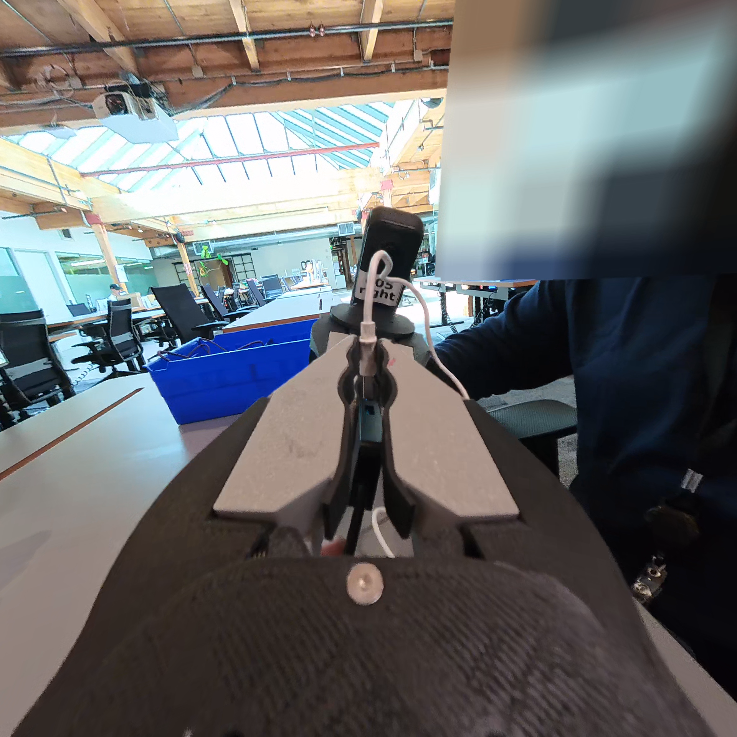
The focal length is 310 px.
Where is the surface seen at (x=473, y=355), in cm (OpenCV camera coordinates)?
(14.3, -1.7, 41.9)

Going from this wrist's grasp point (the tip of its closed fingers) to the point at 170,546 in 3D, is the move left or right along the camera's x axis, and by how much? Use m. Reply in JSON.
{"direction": "left", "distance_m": 0.037}

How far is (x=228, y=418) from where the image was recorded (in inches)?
18.70

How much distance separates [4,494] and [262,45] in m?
4.846

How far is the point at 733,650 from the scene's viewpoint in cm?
19.4

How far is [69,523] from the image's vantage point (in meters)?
0.294

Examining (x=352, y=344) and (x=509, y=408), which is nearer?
(x=352, y=344)

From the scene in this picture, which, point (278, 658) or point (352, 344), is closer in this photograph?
point (278, 658)

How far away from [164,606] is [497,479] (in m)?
0.066

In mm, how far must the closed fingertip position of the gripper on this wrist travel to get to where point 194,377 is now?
391

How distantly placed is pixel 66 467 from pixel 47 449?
4.43 inches

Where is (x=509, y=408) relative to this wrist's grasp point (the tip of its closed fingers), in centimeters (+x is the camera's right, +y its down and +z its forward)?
(23.4, 8.1, 35.9)

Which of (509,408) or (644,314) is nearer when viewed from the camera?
(644,314)

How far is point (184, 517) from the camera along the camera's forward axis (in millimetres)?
63

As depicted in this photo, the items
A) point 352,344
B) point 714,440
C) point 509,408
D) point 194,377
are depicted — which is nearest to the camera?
point 352,344

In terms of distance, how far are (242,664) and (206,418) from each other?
1.635 feet

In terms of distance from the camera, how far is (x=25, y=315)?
2.276m

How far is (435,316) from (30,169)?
660.1 centimetres

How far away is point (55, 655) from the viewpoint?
0.596 feet

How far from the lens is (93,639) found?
47 mm

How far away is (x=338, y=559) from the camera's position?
0.175ft

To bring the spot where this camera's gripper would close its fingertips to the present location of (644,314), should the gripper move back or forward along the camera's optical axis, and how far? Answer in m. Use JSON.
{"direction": "forward", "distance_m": 0.098}

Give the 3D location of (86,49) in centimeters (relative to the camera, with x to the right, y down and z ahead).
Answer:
(-247.3, -280.4, 271.6)

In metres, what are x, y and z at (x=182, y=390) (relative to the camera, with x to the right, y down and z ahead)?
(-0.273, 0.032, 0.454)

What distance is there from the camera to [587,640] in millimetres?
44

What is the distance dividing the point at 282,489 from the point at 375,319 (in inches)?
8.04

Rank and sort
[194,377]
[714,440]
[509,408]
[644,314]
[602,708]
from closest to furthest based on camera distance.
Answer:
[602,708], [714,440], [644,314], [194,377], [509,408]
